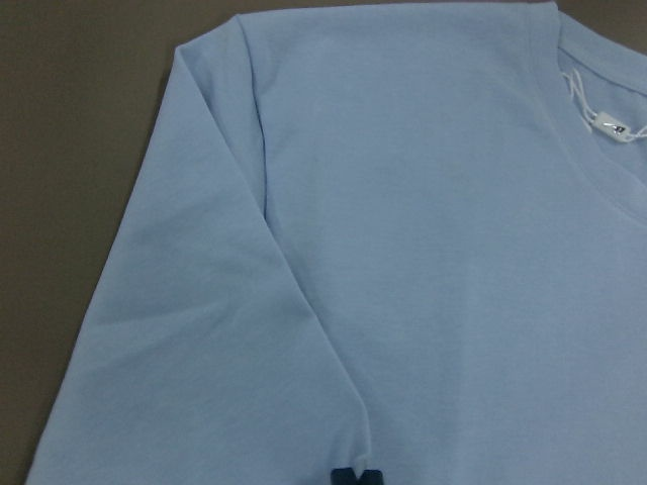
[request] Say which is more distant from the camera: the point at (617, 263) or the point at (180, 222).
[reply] The point at (617, 263) is farther.
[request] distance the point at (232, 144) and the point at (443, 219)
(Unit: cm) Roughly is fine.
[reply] ~10 cm
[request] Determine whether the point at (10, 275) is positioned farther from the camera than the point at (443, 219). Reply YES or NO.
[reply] NO
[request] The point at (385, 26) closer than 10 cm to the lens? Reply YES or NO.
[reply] NO
